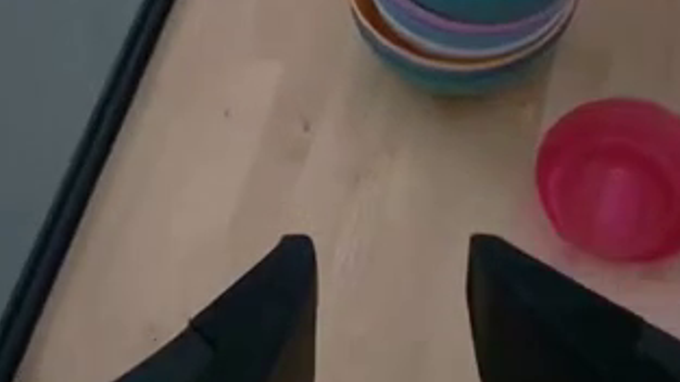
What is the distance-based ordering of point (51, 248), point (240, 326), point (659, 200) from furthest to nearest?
point (51, 248), point (659, 200), point (240, 326)

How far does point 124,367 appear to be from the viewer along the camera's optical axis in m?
0.535

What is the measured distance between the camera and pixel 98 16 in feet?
5.079

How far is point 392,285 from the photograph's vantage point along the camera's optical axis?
1.714ft

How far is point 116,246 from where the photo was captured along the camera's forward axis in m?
0.570

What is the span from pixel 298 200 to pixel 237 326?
0.481 meters

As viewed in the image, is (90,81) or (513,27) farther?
(90,81)

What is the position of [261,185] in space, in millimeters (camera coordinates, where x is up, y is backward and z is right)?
(5, -567, -63)

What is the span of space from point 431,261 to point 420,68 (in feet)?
0.465

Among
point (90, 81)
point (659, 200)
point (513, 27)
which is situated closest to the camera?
point (513, 27)

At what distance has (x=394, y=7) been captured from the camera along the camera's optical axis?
456 mm

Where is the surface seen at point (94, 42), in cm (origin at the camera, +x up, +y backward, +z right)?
(32.8, -152.2, -54.0)

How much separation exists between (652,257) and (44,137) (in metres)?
1.292

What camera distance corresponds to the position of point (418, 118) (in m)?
0.563

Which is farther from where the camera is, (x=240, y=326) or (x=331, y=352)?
(x=331, y=352)

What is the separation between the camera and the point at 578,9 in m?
0.572

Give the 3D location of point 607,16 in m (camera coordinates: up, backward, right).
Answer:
(0.143, -0.566, 0.218)

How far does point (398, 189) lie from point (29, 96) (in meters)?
1.212

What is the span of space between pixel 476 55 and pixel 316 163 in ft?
0.532

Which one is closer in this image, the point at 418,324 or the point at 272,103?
the point at 418,324

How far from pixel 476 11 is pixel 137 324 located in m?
0.341

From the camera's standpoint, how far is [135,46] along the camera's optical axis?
0.615 meters

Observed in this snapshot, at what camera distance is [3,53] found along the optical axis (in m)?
1.557
